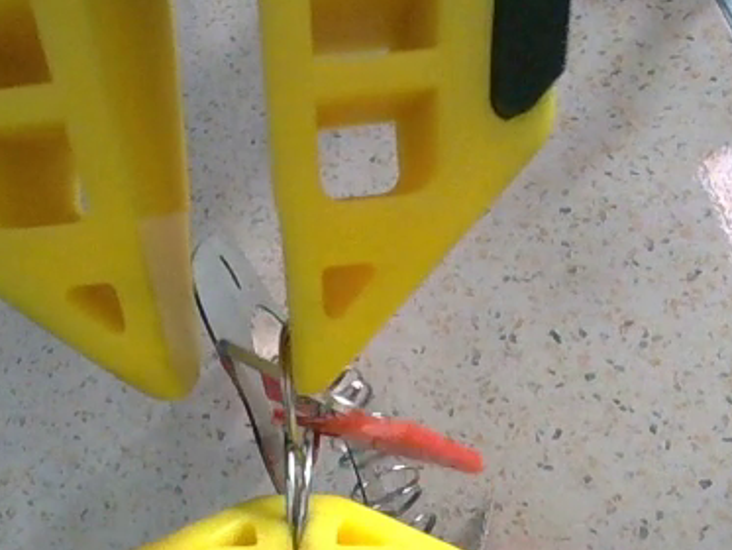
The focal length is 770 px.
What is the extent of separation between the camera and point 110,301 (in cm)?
7.7

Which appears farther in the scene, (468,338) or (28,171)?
(468,338)

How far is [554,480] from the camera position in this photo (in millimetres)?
263

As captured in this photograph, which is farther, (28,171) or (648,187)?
(648,187)

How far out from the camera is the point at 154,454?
29.9 cm

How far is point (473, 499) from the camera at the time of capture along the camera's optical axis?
266 mm

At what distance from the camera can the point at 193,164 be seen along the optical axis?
1.120 ft

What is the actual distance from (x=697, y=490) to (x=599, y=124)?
0.443 feet

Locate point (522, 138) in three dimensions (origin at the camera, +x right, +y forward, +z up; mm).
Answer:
(14, 70, 12)

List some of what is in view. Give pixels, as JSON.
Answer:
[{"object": "keyring", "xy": [291, 466]}]

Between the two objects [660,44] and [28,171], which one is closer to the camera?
[28,171]

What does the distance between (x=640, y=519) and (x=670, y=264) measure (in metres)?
0.087

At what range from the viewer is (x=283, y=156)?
0.067 metres

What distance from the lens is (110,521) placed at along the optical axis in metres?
0.294

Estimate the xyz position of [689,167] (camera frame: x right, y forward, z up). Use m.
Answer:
(0.116, 0.287, 0.039)

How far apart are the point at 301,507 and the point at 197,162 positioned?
27.7cm

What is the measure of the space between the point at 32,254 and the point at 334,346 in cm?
3.1

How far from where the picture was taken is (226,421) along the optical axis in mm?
297
